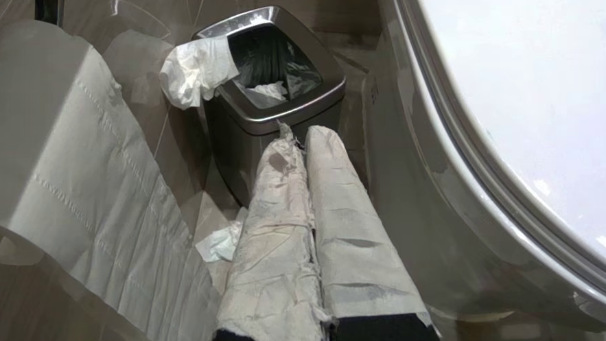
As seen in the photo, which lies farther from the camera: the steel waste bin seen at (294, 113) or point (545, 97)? steel waste bin seen at (294, 113)
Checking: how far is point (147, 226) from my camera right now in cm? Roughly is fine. 28
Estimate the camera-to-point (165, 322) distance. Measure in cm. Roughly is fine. 33
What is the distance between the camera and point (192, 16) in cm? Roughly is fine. 72
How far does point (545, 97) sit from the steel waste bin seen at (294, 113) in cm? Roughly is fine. 30
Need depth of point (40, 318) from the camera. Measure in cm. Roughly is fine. 34
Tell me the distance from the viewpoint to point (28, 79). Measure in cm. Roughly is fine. 19
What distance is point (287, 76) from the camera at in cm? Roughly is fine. 77
